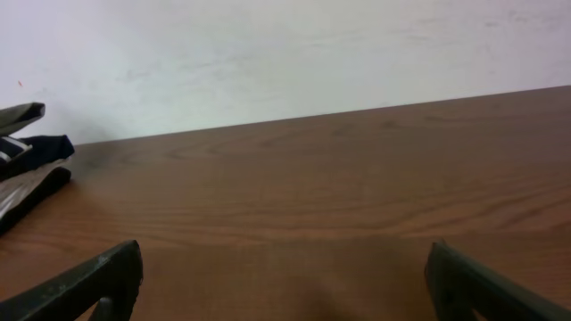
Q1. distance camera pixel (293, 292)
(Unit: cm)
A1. I'd estimate 27.2 cm.

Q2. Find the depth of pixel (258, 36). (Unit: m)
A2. I'd say 0.541 m.

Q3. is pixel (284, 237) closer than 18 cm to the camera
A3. No.

